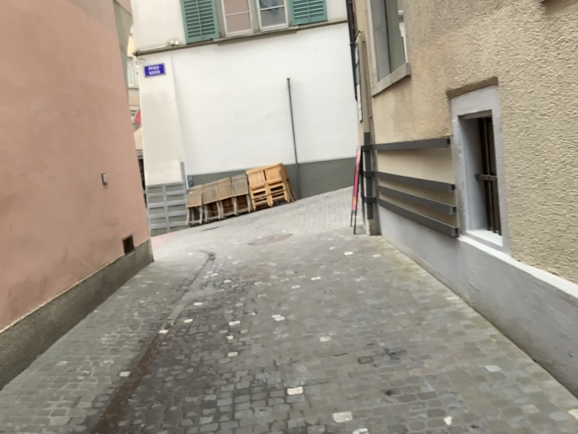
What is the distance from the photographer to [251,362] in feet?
13.1

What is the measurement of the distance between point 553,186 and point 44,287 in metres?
3.99

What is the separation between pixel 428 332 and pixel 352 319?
727mm

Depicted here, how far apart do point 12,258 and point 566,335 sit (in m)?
3.84

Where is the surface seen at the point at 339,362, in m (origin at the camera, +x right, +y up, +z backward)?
(0.33, -0.96, -3.76)

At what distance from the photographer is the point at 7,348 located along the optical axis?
402cm

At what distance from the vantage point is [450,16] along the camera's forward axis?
163 inches

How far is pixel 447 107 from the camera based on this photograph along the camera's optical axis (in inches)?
178

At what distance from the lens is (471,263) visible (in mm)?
4182

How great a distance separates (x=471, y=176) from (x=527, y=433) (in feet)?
7.14

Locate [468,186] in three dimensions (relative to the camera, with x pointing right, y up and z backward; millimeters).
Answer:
(1367, 229, -4391)

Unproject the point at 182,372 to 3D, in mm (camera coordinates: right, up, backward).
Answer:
(-750, -1094, -3965)

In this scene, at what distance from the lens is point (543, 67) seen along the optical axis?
9.58 feet

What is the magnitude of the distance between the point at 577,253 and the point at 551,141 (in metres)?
0.58

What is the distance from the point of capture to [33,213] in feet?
15.8

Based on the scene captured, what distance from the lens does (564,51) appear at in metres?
2.70

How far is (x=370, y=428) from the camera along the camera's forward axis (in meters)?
2.86
